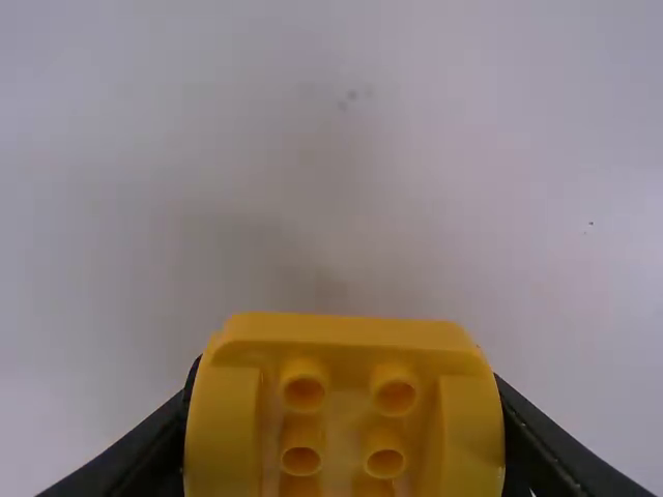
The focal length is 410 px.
As seen in the photo, which lies farther from the camera: the spot at [152, 143] or the yellow block at pixel [342, 340]?
Answer:
As for the spot at [152, 143] and the yellow block at pixel [342, 340], the farther away is the spot at [152, 143].
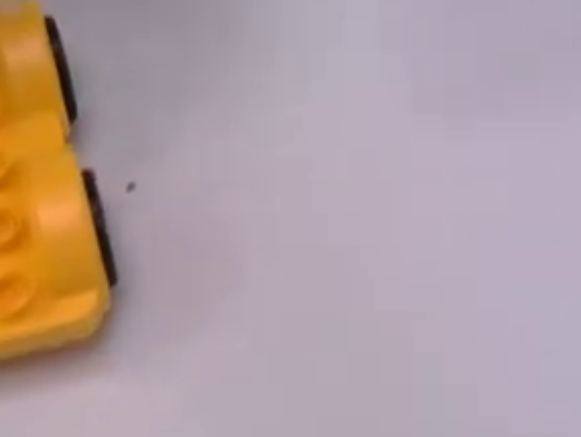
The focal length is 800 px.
As seen in the photo, which lies farther from the camera: the spot at [267, 348] or the spot at [449, 72]?
Answer:
As for the spot at [267, 348] and the spot at [449, 72], the farther away is the spot at [449, 72].
